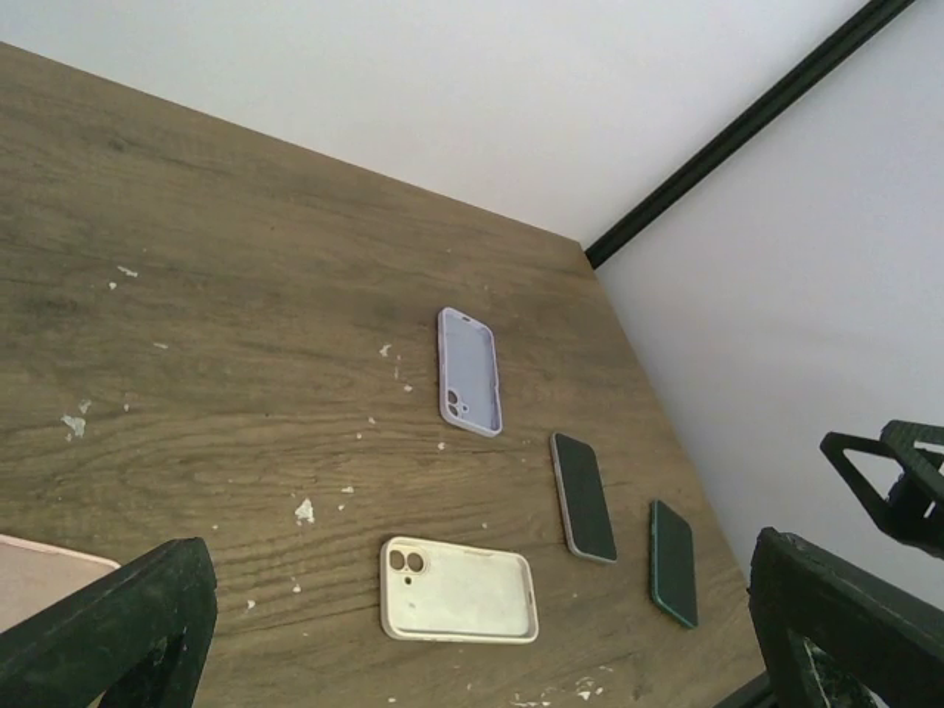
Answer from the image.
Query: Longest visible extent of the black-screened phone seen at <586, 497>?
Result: Looks like 14.2 cm.
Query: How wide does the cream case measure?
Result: Close to 7.9 cm.
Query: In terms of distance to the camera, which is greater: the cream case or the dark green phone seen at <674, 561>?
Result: The dark green phone, I'd say.
